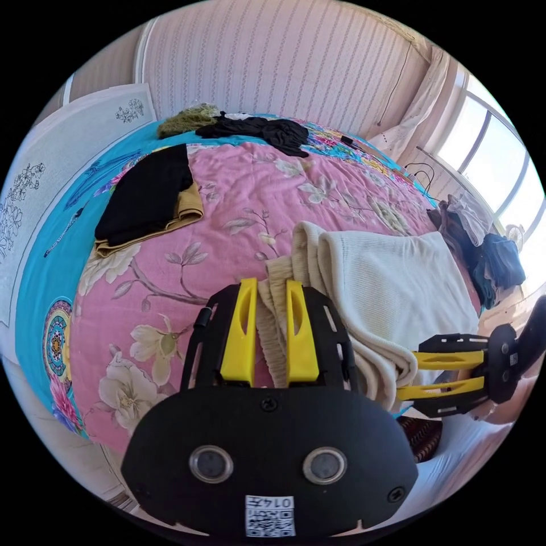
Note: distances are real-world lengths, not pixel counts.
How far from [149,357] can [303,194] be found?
0.379 metres

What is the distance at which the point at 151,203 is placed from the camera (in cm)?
20.2

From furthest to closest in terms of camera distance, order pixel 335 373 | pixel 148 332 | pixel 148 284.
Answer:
pixel 148 284
pixel 148 332
pixel 335 373

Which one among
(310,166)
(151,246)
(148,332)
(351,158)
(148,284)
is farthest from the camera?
(351,158)

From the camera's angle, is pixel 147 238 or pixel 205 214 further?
pixel 205 214

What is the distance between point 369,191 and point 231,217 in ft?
1.424

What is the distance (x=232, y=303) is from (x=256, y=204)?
8.65 inches

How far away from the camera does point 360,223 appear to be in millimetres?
315

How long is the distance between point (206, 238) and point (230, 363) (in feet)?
0.635

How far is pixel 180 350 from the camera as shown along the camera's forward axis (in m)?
0.136

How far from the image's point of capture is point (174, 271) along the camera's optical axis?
0.581 feet

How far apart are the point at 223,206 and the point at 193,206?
50mm

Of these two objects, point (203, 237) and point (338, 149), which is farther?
point (338, 149)

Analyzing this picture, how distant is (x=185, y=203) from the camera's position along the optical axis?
0.735 ft

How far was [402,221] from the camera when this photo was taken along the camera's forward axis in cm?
36.7

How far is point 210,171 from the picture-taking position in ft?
0.977

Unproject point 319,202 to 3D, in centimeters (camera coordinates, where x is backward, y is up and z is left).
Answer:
(-31.4, 16.4, -9.6)

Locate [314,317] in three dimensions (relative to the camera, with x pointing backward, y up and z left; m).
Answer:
(-0.088, -0.022, -0.022)

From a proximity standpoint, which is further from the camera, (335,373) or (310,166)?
(310,166)

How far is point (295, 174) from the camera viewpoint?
0.356 m

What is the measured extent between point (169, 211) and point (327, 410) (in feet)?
0.950

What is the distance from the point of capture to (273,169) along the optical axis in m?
0.339

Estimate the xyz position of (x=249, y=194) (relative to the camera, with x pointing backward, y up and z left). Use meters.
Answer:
(-0.272, 0.156, 0.047)
